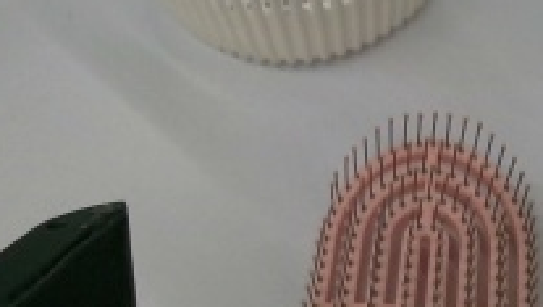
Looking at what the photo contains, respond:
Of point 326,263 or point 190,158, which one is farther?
point 190,158

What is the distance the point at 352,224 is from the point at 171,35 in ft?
0.457

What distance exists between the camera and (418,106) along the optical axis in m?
0.226

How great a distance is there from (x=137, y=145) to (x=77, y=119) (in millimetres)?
35

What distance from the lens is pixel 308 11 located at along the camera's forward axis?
0.225 m

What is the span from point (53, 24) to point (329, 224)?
18.7 centimetres

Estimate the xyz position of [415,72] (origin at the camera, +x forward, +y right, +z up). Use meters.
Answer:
(0.237, 0.061, 0.034)

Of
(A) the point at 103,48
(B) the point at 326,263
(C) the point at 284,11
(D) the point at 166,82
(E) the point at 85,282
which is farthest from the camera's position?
(A) the point at 103,48

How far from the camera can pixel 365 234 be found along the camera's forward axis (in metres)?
0.190

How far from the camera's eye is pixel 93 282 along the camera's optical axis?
8.0cm

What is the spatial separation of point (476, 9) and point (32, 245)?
22.7cm

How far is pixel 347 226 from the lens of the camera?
0.638ft

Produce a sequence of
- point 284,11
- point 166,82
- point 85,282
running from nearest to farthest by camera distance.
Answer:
1. point 85,282
2. point 284,11
3. point 166,82

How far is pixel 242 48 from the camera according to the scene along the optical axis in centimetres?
25.2

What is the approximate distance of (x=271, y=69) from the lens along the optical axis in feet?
0.835

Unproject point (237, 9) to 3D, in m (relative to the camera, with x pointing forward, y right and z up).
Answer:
(0.229, -0.012, 0.056)

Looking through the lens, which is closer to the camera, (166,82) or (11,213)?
(11,213)

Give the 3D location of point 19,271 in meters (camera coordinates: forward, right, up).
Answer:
(0.072, -0.029, -0.014)

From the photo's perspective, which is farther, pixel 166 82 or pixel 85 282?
pixel 166 82

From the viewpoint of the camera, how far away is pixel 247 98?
0.810ft

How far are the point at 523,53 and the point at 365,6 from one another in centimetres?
7.0

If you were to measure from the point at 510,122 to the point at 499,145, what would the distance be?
0.042 ft

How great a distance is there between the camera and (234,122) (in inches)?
9.48
